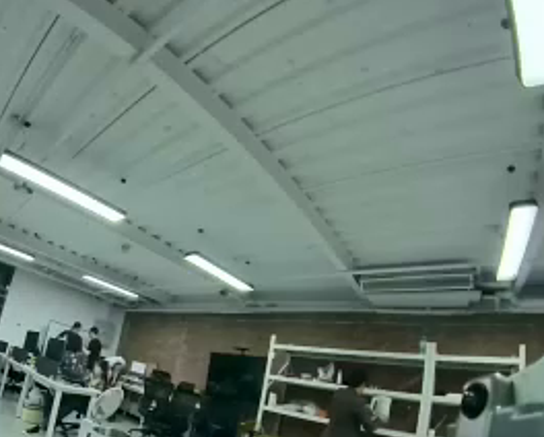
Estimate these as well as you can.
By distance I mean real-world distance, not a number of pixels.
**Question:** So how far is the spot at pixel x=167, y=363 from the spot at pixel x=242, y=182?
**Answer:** 3.85 meters

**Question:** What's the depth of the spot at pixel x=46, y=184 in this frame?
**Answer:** 2.08 meters

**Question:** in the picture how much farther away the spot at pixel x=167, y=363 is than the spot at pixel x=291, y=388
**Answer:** 0.77 meters

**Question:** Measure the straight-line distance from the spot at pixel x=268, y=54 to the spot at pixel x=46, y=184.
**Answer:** 1.86 meters

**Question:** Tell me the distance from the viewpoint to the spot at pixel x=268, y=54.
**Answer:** 1.81 meters

